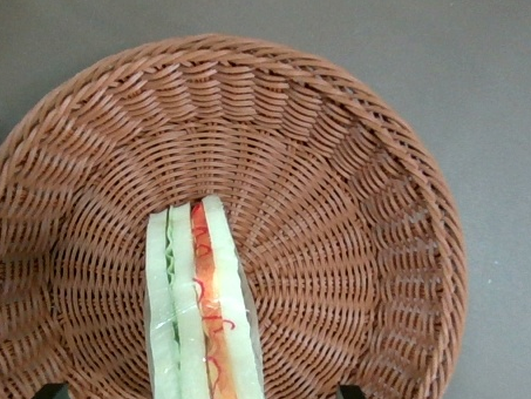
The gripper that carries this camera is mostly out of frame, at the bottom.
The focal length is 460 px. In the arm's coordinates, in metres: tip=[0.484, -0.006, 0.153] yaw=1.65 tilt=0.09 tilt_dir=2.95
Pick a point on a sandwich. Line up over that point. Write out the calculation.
Sandwich: pixel (203, 336)
Where the gripper would land: (211, 348)
Offset right in the image ≈ -0.005 m
Offset up in the image ≈ 0.004 m
Image right, in the arm's axes = (cos(yaw), sin(yaw)) = (cos(1.65), sin(1.65)) = (-0.079, 0.997)
Image up, in the arm's axes = (-sin(yaw), cos(yaw)) = (-0.997, -0.079)
Move = offset right * image right + offset up * image up = -0.005 * (-0.079, 0.997) + 0.004 * (-0.997, -0.079) = (-0.004, -0.005) m
New position = tip + move = (0.484, -0.006) + (-0.004, -0.005) = (0.480, -0.011) m
Distance to move = sqrt((-0.004)^2 + (-0.005)^2) = 0.006 m
Lined up before moving (within 0.02 m)? 0.006 < 0.02, so yes
